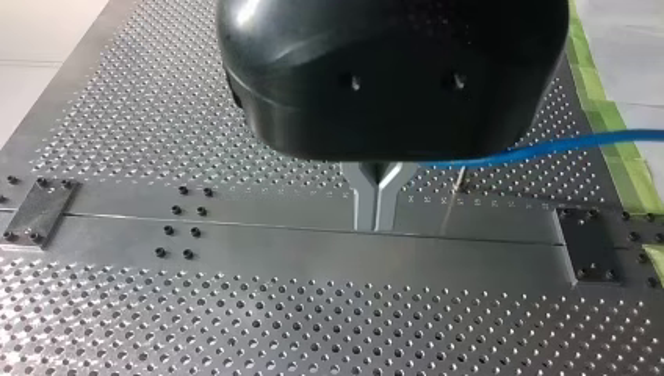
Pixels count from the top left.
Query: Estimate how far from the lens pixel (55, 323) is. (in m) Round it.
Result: About 0.47 metres from the camera.
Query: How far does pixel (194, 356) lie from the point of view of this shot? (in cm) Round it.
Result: Roughly 45 centimetres from the viewpoint.
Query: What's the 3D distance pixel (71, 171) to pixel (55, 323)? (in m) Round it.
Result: Best guess: 0.21 metres.
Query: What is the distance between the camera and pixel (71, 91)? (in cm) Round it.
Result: Roughly 70 centimetres.
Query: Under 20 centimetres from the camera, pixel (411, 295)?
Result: no
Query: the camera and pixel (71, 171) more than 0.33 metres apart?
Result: yes
